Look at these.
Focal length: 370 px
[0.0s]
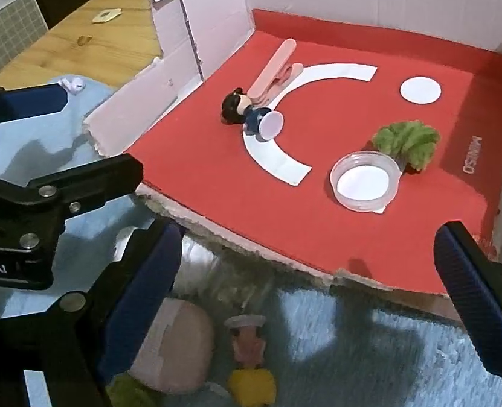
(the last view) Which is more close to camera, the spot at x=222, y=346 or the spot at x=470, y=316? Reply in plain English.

The spot at x=470, y=316 is closer to the camera.

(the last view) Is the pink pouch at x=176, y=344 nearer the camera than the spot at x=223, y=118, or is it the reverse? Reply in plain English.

Going with the pink pouch at x=176, y=344.

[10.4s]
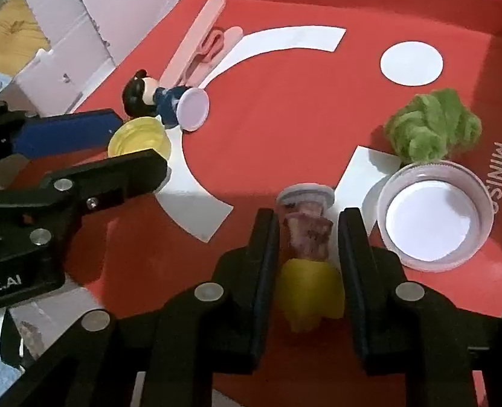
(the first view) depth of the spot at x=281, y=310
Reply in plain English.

I'd estimate 0.192 m.

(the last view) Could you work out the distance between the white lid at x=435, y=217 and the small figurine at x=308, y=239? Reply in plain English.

Straight line: 0.048 m.

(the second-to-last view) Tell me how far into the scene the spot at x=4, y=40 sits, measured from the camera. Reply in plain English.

0.865 m.

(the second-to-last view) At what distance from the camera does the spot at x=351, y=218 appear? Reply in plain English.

0.212 m or so.

